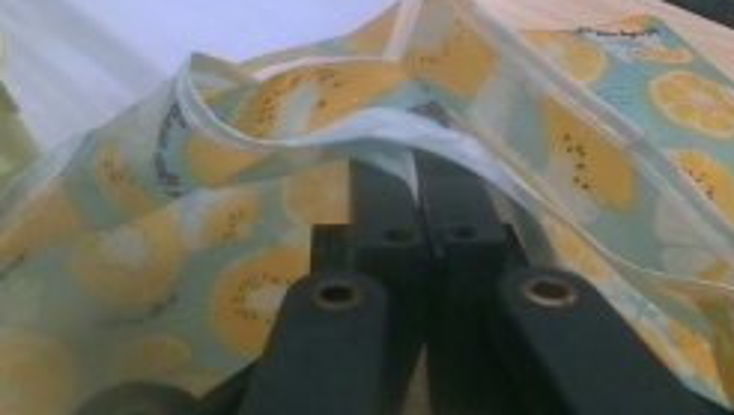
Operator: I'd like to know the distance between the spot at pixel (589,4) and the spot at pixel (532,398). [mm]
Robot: The distance is about 361 millimeters.
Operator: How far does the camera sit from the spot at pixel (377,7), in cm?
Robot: 36.4 centimeters or so.
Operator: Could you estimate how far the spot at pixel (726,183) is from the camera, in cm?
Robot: The camera is 27.3 centimeters from the spot at pixel (726,183).
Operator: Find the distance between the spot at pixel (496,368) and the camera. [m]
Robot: About 0.079 meters.
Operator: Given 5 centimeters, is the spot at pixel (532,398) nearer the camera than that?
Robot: No
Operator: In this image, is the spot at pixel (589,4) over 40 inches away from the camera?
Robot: No
